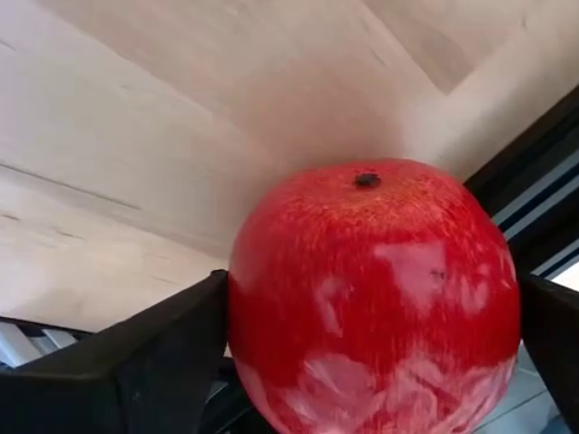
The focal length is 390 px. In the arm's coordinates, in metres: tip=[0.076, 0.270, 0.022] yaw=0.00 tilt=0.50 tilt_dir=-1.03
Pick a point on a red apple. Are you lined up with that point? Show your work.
Red apple: pixel (374, 300)
Going straight down, the gripper lands at: (378, 286)
Error right in the image ~ -0.010 m
Error up in the image ~ 0.025 m (measured parallel to the ground, though from here the point appears below the landing spot)
Image right, in the arm's axes = (cos(yaw), sin(yaw)) = (cos(0.00), sin(0.00)) = (1.000, 0.000)
Image up, in the arm's axes = (-sin(yaw), cos(yaw)) = (0.000, 1.000)
Move = error right * image right + error up * image up = -0.010 * (1.000, 0.000) + 0.025 * (0.000, 1.000) = (-0.010, 0.025) m
New position = tip + move = (0.076, 0.270) + (-0.010, 0.025) = (0.066, 0.295) m
Distance to move = sqrt((-0.010)**2 + 0.025**2) = 0.027 m
Lined up (within 0.02 m)? 0.027 >= 0.02, so no
